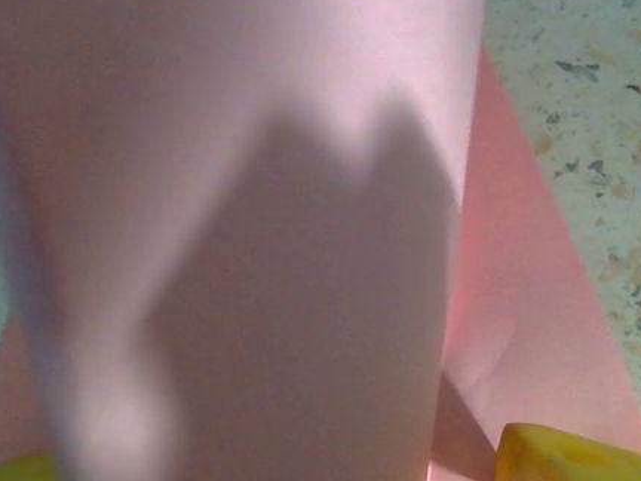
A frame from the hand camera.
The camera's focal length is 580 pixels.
[request] the camera and point (606, 434) less than 6 cm apart?
[reply] nope
[request] What's the depth of point (518, 224) in this frame?
[reply] 9.4 cm
[request] How much distance separates the camera from point (625, 398)?
[reply] 9.0 cm
